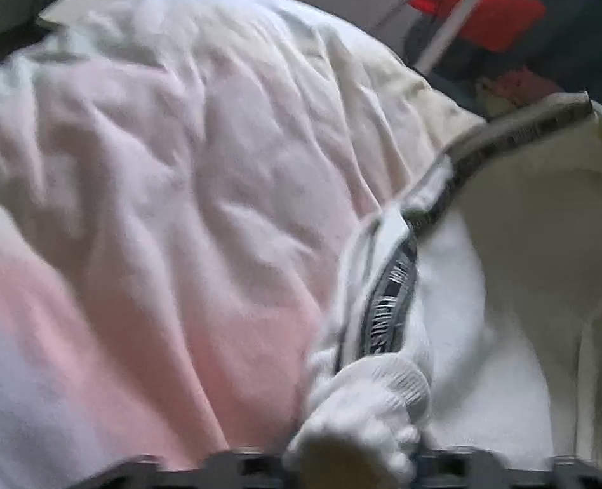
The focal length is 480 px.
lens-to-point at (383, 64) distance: 45 cm
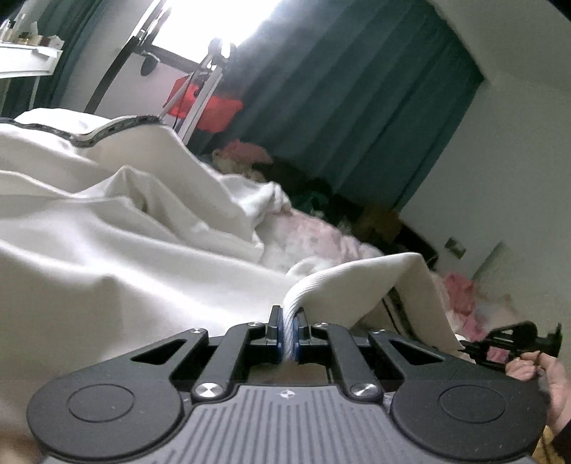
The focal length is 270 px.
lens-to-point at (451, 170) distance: 181 cm
